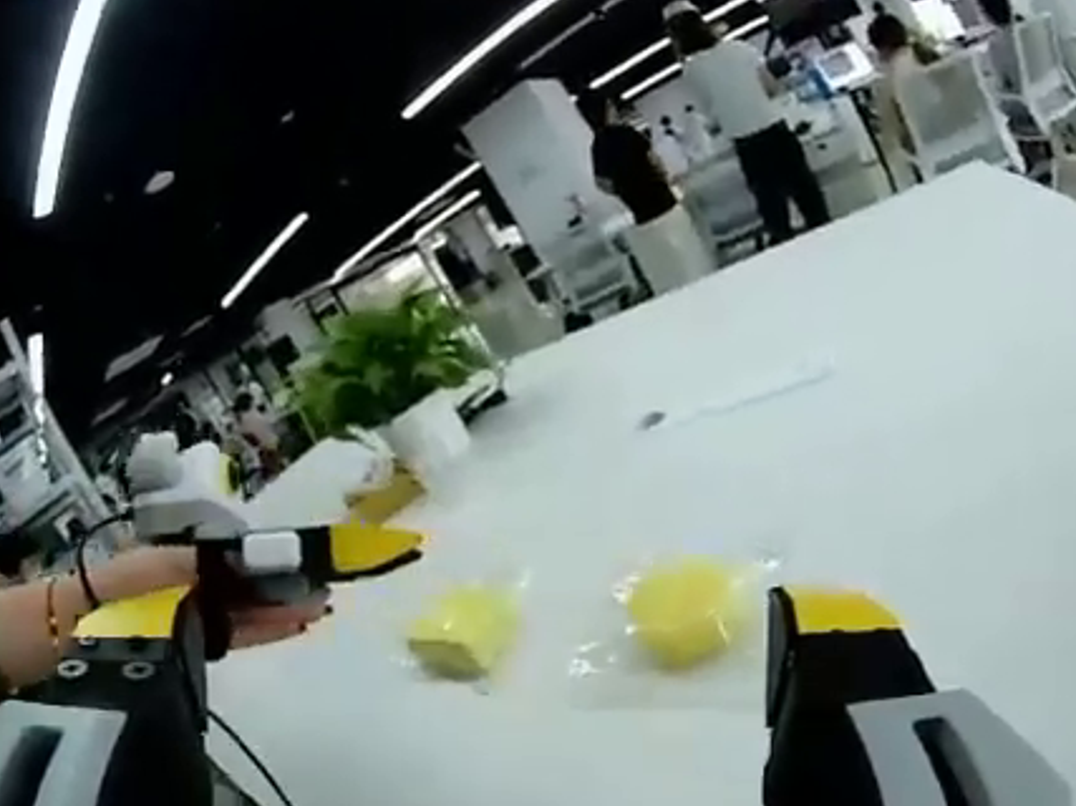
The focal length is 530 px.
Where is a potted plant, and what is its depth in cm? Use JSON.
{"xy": [389, 366], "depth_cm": 90.2}
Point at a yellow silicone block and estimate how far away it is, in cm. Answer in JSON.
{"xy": [462, 638], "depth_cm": 39.4}
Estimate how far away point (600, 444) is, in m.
0.684
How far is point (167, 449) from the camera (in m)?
0.302
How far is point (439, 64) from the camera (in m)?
3.879
